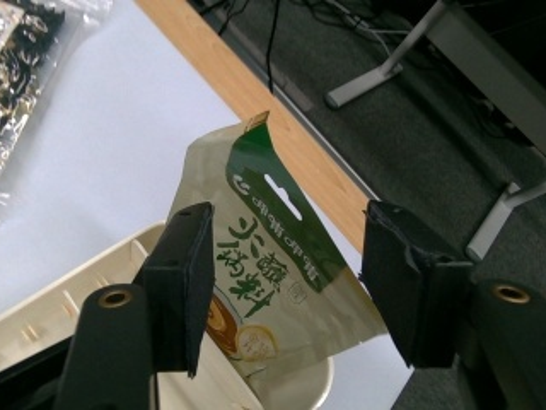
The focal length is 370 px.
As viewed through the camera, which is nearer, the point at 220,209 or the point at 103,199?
the point at 220,209

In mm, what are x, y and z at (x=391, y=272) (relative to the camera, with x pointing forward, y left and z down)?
(85, -27, 15)

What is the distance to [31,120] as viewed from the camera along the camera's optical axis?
28.2cm

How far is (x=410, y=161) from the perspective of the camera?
59.08 inches

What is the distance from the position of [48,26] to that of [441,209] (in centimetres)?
142.7

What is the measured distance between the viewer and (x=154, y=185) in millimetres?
310

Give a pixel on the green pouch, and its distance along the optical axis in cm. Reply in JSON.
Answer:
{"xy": [273, 263], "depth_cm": 19.4}

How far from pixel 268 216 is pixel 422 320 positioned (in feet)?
0.350

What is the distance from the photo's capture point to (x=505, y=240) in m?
1.521

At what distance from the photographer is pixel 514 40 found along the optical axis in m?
1.449

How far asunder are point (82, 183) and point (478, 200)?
1.621 m

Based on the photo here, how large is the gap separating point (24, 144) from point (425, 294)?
12.05 inches

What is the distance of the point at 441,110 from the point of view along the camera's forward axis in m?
1.729

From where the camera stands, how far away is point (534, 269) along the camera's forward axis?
59.83 inches

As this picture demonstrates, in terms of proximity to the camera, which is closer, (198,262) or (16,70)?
(198,262)

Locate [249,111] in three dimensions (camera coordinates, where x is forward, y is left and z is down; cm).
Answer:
(40.1, 2.5, -10.1)

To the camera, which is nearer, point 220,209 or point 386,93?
point 220,209

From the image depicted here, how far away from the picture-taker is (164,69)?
0.365 m

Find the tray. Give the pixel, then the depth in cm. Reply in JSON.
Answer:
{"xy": [26, 333], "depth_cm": 21.9}
